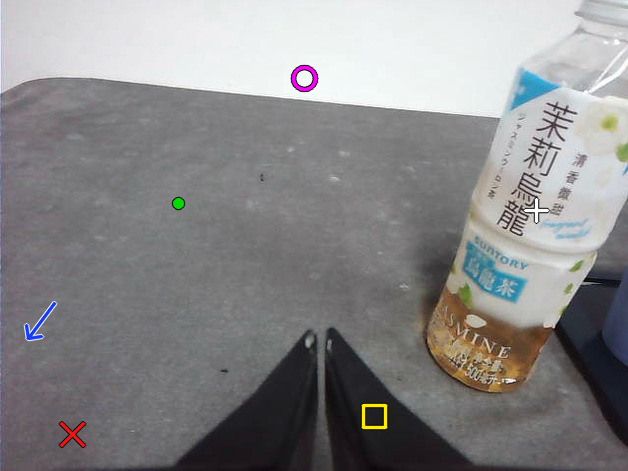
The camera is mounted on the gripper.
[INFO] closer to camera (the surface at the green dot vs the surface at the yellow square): The surface at the yellow square
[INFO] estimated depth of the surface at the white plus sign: 193 millimeters
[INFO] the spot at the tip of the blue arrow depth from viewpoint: 264 millimeters
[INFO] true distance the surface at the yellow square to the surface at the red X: 200 millimeters
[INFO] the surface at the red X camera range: 219 millimeters
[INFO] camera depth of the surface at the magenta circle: 679 millimeters
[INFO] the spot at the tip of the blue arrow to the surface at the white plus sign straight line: 281 millimeters
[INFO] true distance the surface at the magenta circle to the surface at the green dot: 363 millimeters
